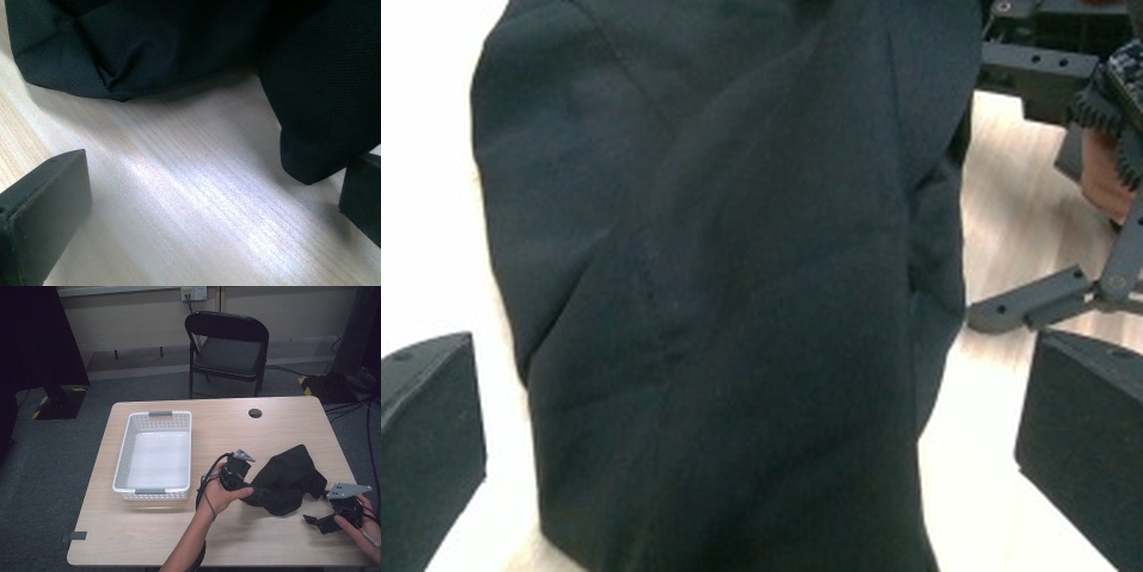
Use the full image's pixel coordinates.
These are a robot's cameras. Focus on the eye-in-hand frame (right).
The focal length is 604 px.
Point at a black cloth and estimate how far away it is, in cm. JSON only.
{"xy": [728, 304], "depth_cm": 12.3}
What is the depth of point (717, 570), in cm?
10.5
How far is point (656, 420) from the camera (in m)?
0.13
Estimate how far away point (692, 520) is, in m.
0.11
